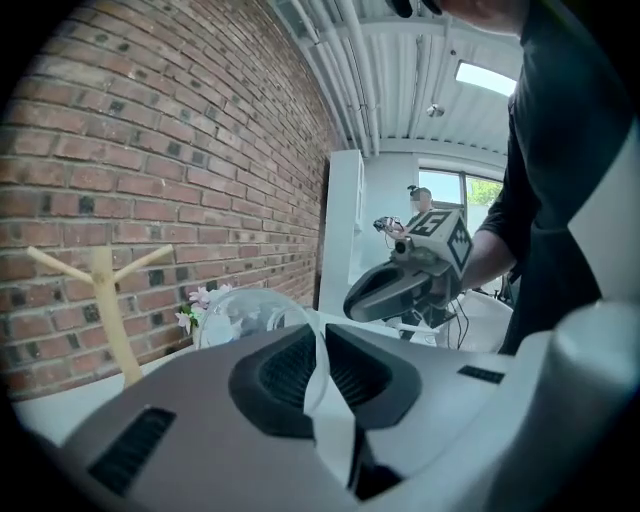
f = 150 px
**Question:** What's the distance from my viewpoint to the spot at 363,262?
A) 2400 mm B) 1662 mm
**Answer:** A) 2400 mm

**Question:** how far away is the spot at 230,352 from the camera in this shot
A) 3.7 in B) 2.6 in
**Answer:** B) 2.6 in

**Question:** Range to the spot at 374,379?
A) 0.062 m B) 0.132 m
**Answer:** A) 0.062 m

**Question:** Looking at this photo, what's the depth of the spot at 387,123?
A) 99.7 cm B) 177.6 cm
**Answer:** B) 177.6 cm

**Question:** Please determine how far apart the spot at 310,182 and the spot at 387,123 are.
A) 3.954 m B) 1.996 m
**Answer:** B) 1.996 m

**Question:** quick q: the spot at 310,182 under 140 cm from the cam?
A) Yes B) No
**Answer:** A) Yes

